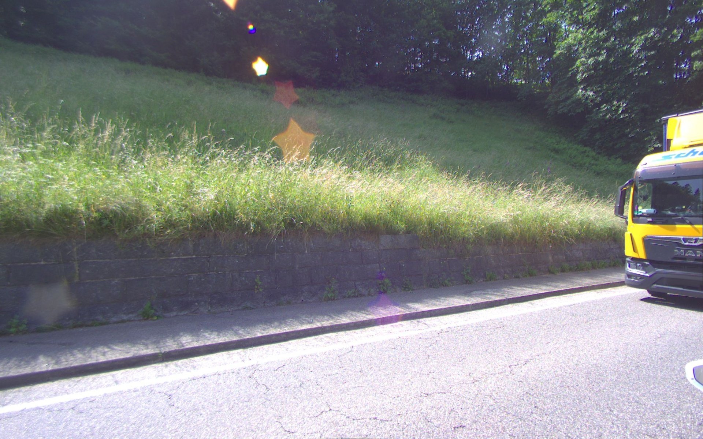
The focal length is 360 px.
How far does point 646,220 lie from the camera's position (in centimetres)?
740

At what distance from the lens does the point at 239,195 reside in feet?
22.6

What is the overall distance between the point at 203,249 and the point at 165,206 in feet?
2.97

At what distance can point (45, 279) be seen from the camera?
4.82m

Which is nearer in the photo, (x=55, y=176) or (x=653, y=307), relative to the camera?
(x=55, y=176)

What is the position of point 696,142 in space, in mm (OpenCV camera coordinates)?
(8071, -1814, 8491)

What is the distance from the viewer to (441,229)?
28.7ft

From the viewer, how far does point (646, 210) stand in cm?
749

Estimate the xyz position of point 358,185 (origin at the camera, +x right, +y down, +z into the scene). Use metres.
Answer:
(0.11, -0.85, 8.75)

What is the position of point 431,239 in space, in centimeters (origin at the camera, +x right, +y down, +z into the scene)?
(184, 38, 853)

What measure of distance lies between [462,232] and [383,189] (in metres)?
2.22

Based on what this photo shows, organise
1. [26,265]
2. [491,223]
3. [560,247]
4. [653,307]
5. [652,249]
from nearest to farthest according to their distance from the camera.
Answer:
[26,265]
[653,307]
[652,249]
[491,223]
[560,247]

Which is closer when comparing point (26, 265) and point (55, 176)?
point (26, 265)

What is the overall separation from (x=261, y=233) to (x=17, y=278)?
3.30 metres

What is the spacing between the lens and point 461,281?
846cm

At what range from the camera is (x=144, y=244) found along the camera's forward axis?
5.54 meters

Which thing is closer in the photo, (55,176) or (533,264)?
(55,176)

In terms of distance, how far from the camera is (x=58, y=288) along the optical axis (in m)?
4.84

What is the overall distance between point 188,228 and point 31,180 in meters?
2.10

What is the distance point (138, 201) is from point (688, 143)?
10.5m

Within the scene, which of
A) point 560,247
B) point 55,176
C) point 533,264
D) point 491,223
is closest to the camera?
point 55,176

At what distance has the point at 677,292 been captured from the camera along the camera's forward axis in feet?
25.8

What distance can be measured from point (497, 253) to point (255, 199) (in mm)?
6404
